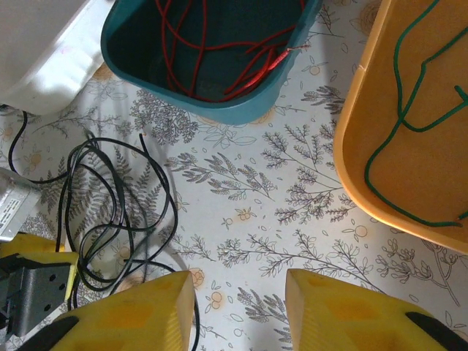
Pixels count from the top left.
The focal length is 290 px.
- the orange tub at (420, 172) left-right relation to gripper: right
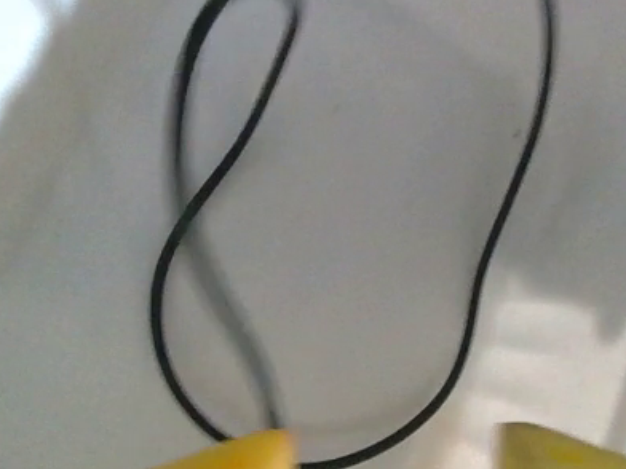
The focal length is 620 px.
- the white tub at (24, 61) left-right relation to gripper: left
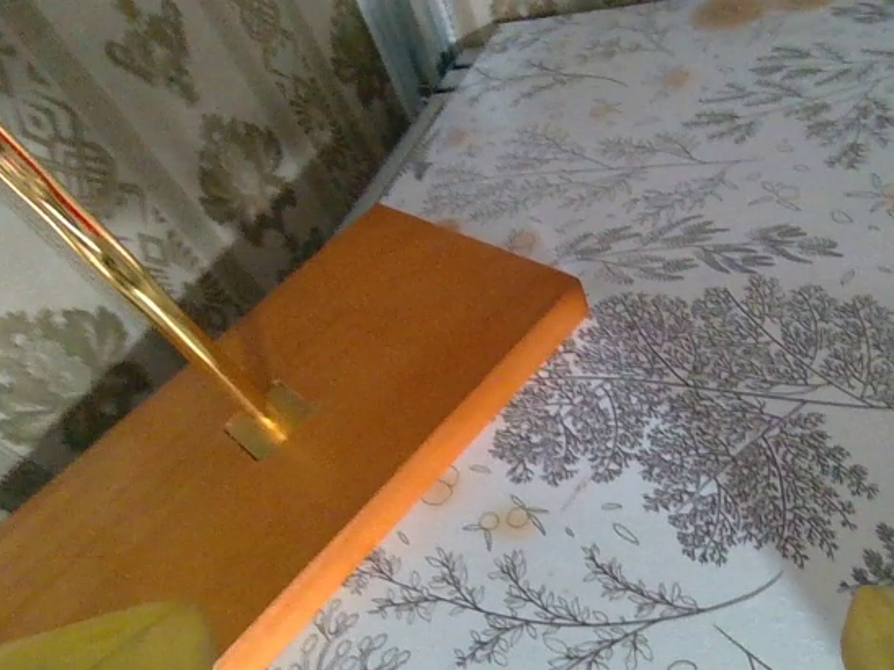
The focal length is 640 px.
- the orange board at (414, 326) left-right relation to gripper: left
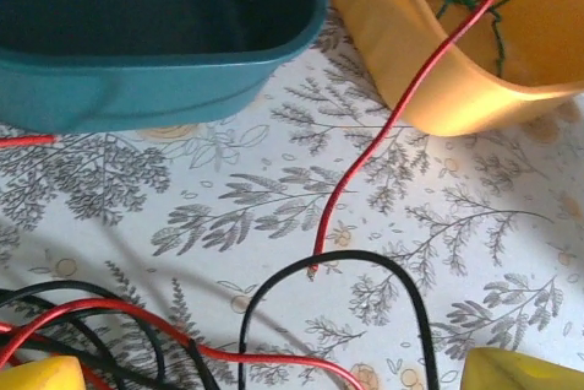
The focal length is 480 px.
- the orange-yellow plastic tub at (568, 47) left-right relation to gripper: right
